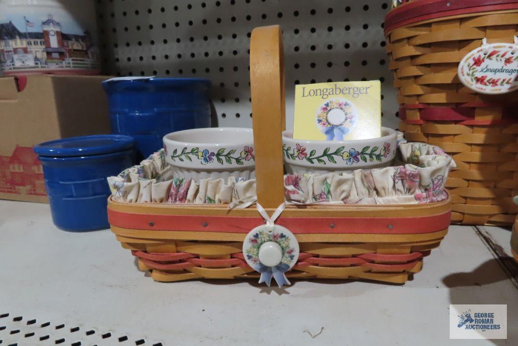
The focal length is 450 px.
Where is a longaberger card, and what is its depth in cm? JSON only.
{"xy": [338, 110], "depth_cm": 48.5}
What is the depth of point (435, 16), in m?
0.473
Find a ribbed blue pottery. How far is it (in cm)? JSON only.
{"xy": [156, 108], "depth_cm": 61.5}
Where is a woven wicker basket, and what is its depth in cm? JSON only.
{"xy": [313, 225], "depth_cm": 39.7}
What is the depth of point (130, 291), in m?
0.440
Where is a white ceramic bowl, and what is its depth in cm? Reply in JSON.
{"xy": [337, 154], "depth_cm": 42.0}
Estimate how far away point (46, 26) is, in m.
0.642
